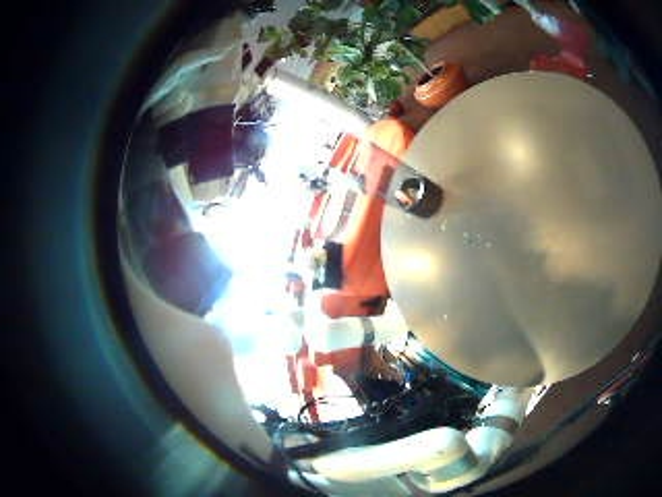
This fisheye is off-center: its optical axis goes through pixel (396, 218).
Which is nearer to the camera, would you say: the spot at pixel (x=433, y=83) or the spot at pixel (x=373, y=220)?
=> The spot at pixel (x=433, y=83) and the spot at pixel (x=373, y=220) differ in depth, and the closer of them is the spot at pixel (x=373, y=220).
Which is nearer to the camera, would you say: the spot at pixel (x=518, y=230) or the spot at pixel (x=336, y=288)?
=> The spot at pixel (x=518, y=230) and the spot at pixel (x=336, y=288) differ in depth, and the closer of them is the spot at pixel (x=518, y=230).
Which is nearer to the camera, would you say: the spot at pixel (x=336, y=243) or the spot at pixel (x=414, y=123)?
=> The spot at pixel (x=336, y=243) and the spot at pixel (x=414, y=123) differ in depth, and the closer of them is the spot at pixel (x=336, y=243).
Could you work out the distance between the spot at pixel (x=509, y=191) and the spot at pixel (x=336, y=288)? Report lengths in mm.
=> The real-world distance between the spot at pixel (x=509, y=191) and the spot at pixel (x=336, y=288) is approximately 1171 mm.
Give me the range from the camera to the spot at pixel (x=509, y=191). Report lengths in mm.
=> The depth of the spot at pixel (x=509, y=191) is 304 mm.
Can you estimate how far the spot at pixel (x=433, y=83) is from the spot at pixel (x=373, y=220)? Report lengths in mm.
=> From the spot at pixel (x=373, y=220) to the spot at pixel (x=433, y=83) it is 1534 mm.
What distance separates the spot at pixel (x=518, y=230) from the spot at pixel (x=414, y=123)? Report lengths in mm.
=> The direct distance between the spot at pixel (x=518, y=230) and the spot at pixel (x=414, y=123) works out to 2443 mm.
